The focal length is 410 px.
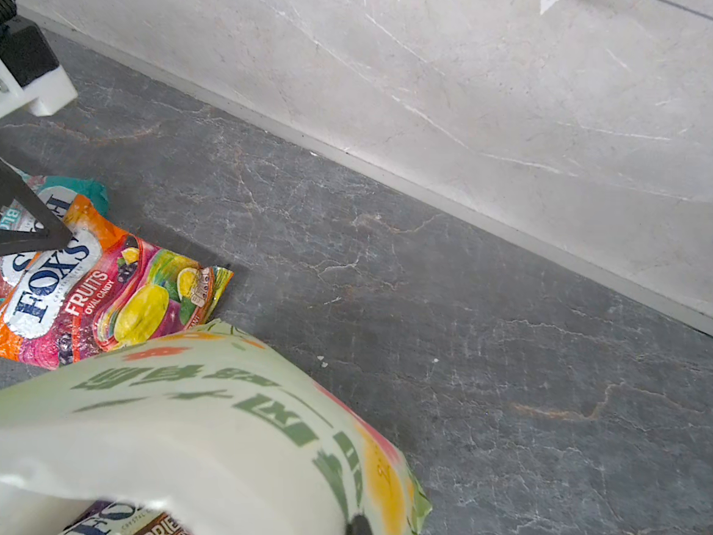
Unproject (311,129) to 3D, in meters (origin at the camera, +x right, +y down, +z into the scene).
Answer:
(-0.055, -0.153, 0.507)

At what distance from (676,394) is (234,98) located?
0.563m

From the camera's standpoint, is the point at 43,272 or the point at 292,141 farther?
the point at 292,141

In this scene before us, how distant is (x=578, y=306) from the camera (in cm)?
43.0

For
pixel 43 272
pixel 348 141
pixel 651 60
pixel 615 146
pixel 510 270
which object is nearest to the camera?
pixel 651 60

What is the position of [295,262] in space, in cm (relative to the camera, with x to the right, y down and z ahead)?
(-6.2, -0.4, 41.6)

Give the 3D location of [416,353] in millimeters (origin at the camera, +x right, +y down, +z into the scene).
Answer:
(56, 77, 384)

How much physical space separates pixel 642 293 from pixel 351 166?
1.135 feet

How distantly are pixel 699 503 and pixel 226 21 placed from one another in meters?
0.625

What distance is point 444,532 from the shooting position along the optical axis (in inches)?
12.43

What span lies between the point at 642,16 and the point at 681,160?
0.405 ft

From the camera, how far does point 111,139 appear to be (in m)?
0.463

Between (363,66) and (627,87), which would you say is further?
(363,66)

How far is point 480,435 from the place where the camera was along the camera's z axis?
0.355 metres

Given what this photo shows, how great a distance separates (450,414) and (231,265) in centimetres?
24.6

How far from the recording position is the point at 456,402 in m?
0.366

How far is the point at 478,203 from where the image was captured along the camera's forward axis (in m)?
0.476

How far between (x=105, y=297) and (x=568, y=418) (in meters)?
0.420

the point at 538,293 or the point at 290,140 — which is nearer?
the point at 538,293

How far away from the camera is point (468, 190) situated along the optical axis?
1.552ft

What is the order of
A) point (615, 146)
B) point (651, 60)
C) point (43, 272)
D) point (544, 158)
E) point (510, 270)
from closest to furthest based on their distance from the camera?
point (651, 60)
point (43, 272)
point (615, 146)
point (544, 158)
point (510, 270)

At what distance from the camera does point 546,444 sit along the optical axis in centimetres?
35.7

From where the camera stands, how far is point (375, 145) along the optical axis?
1.591 ft
